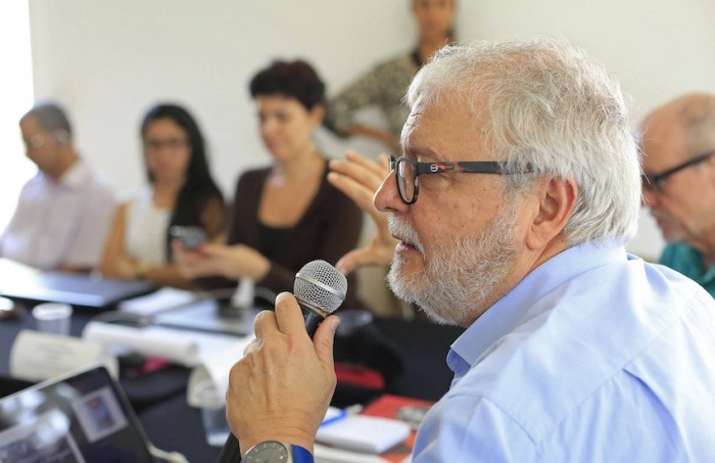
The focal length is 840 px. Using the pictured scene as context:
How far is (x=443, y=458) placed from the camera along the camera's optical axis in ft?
2.74

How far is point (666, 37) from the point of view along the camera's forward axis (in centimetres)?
400

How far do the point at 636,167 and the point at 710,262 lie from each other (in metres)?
1.19

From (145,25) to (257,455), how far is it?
16.2 feet

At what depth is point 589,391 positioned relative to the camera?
34.3 inches

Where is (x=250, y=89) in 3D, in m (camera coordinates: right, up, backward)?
(-0.39, 0.52, -3.05)

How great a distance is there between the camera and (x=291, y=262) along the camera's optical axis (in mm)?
2924

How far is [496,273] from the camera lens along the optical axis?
1.10m

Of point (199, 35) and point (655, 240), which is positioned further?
point (199, 35)

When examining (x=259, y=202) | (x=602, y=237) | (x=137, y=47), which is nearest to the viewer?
(x=602, y=237)

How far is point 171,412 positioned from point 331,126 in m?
3.18

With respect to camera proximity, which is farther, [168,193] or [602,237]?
[168,193]

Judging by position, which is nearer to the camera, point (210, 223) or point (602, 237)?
point (602, 237)

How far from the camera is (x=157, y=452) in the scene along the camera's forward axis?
1532 mm

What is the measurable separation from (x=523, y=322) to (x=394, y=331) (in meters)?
1.37

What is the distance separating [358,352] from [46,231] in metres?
2.45

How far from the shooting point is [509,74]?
1.07 meters

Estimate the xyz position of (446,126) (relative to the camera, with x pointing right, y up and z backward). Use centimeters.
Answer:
(12, 14, -109)

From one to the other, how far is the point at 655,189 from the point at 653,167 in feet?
0.19

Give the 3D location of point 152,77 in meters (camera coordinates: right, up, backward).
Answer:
(-1.35, 1.01, -5.50)

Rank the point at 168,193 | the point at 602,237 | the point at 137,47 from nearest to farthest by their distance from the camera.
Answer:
the point at 602,237 → the point at 168,193 → the point at 137,47

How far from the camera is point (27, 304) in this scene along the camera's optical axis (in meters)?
2.77

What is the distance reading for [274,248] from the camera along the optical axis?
2.97 m
